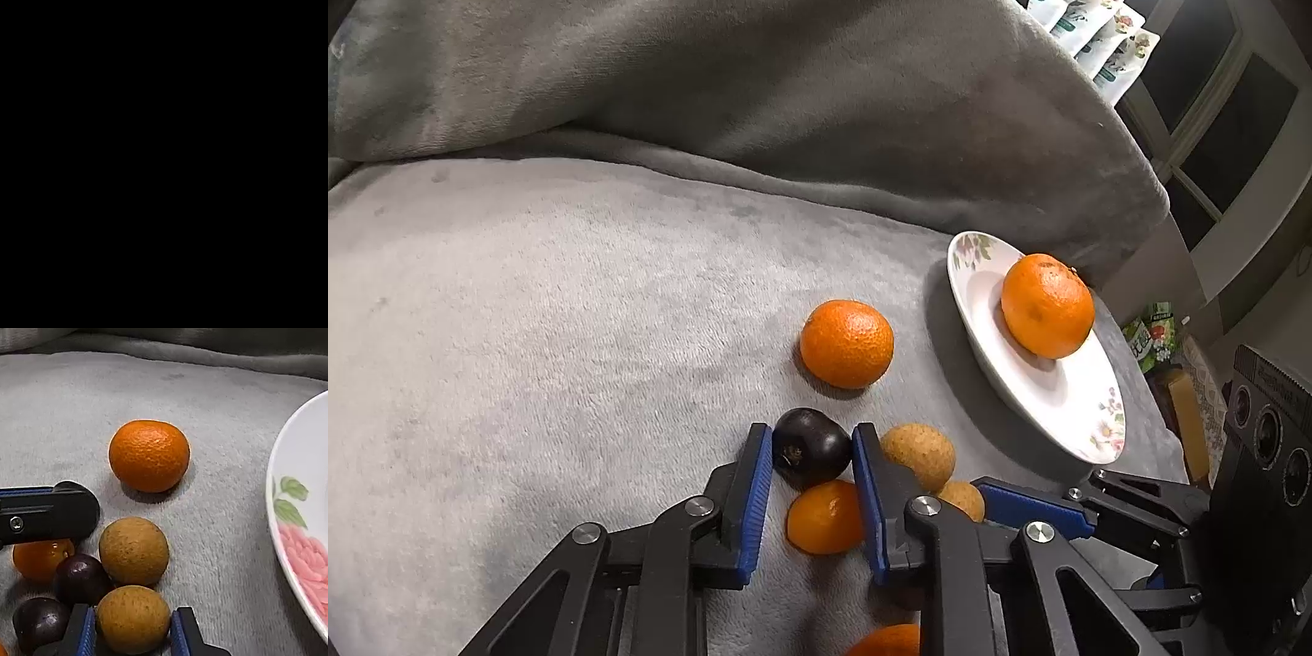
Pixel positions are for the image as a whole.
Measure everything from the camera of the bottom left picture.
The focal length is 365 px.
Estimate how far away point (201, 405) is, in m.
0.211
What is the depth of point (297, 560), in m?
0.103
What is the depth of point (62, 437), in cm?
22.1
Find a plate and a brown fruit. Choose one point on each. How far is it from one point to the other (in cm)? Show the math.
Plate: at (280, 483), depth ≈ 12.4 cm
Brown fruit: at (132, 619), depth ≈ 11.6 cm
Difference across the image ≈ 7.1 cm
Depth difference = 12.4 − 11.6 = 0.8 cm
Distance = √(difference across the image² + depth difference²) = √(7.1² + 0.8²) = 7.1 cm
